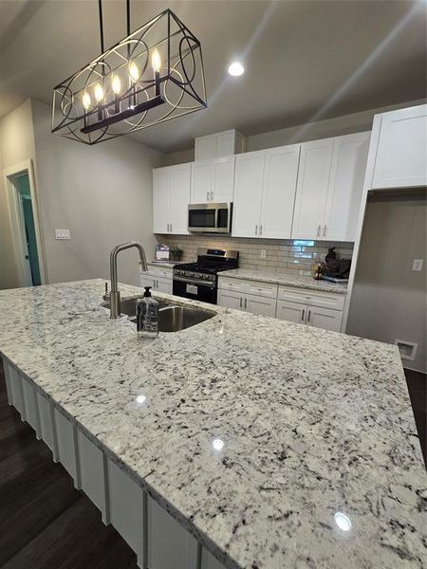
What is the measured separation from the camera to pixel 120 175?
11.9 feet

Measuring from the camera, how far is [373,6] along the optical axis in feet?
4.90

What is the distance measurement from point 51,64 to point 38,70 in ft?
0.64

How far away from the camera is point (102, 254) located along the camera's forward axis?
3.57 m

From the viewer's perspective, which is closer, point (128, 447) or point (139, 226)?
point (128, 447)

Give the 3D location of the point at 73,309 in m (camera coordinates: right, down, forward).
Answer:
(-0.82, 0.15, 1.48)

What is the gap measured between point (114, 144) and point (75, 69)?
1.27 metres

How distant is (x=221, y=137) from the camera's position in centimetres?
332

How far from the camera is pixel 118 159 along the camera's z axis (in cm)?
358

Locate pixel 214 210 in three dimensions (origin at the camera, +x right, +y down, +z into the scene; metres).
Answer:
(0.02, -1.00, 3.40)

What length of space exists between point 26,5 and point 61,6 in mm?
228

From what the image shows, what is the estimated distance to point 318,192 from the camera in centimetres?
268

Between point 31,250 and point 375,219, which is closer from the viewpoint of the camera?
point 375,219

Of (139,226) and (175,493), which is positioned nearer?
(175,493)

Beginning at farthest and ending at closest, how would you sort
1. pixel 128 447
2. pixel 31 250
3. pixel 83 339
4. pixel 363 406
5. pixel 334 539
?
pixel 31 250, pixel 83 339, pixel 363 406, pixel 128 447, pixel 334 539

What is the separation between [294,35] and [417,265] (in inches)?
92.0

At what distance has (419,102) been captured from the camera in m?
2.42

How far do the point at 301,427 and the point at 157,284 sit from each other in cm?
342

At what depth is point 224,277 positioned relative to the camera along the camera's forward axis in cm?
312

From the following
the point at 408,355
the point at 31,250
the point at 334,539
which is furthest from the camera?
the point at 31,250

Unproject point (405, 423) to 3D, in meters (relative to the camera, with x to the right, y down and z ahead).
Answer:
(0.50, 0.36, 0.65)

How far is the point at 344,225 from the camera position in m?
2.57

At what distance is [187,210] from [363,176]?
2264 mm
